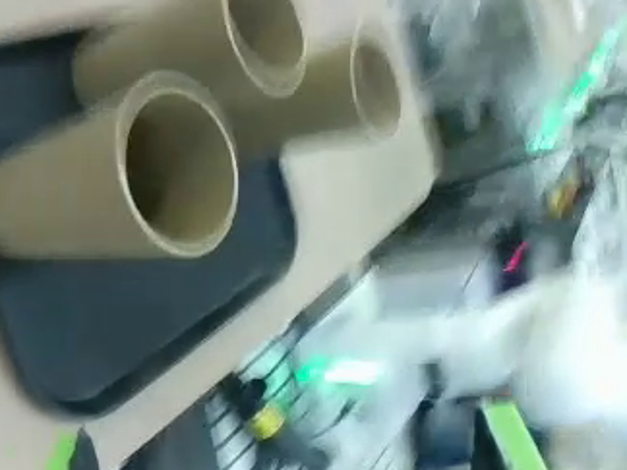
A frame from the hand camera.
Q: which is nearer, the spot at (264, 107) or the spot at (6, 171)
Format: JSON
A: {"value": "spot at (6, 171)"}
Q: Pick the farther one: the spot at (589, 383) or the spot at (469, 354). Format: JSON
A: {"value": "spot at (469, 354)"}
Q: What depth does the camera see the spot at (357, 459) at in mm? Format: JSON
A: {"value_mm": 1035}
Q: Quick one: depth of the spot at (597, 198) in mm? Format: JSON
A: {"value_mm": 2521}
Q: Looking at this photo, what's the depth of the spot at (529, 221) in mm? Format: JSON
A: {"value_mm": 2283}
